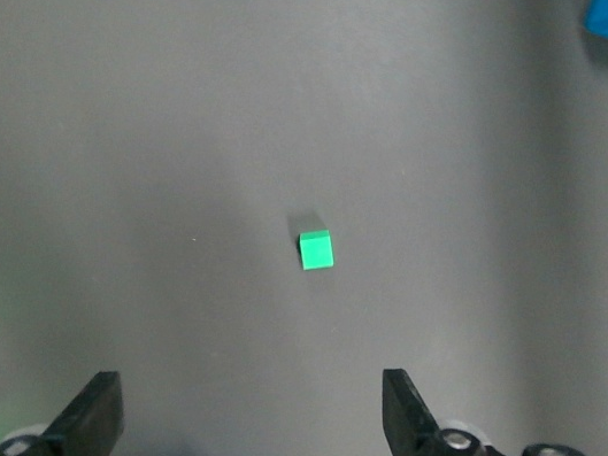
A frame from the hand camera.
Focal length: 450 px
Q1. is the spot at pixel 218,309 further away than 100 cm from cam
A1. no

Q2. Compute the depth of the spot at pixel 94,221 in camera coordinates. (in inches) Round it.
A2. 21

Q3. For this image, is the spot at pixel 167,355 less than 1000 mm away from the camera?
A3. yes

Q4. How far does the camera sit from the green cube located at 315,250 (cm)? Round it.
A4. 54

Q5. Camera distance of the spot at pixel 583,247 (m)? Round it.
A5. 0.56

